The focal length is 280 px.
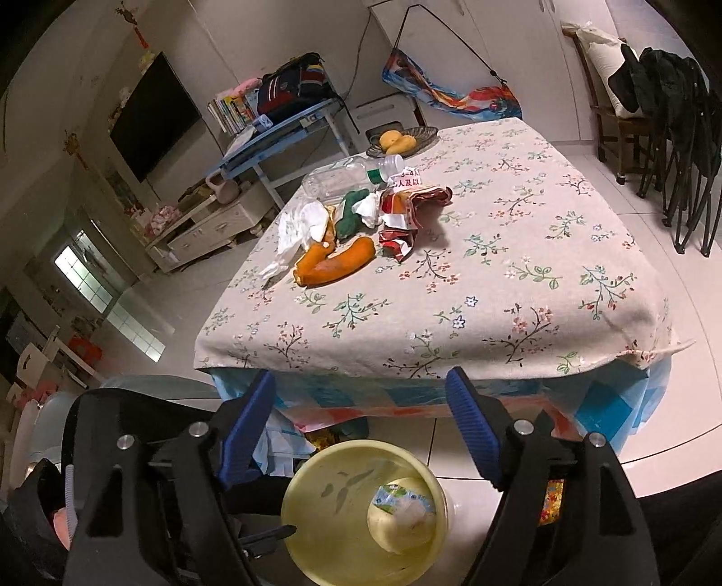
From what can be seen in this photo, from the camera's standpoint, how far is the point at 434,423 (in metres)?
0.535

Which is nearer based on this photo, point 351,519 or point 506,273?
point 506,273

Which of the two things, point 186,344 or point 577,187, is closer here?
point 577,187

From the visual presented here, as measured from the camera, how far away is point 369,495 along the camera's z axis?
0.436 metres

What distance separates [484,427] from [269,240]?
16.78 inches

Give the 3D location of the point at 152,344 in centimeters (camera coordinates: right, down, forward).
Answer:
(-157.5, 32.1, 164.8)

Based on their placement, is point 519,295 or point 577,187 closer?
point 519,295

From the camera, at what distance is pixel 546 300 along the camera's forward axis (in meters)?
0.154

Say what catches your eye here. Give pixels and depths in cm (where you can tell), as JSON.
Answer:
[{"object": "clear bottle", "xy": [343, 178]}, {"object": "red wrapper", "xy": [402, 212], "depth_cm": 25.1}, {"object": "table", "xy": [497, 280], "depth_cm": 18.6}]

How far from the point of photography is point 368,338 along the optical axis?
0.210 m

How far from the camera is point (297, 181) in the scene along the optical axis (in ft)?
5.605

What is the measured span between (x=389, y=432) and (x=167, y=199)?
2794 millimetres

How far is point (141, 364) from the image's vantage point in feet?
5.079

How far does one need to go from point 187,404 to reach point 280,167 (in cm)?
159.4

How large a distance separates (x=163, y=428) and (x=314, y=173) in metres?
0.432

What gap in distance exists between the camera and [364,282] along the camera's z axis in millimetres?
253

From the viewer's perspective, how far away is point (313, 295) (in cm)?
27.3

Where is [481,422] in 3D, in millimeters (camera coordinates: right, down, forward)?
(38, 38, 75)
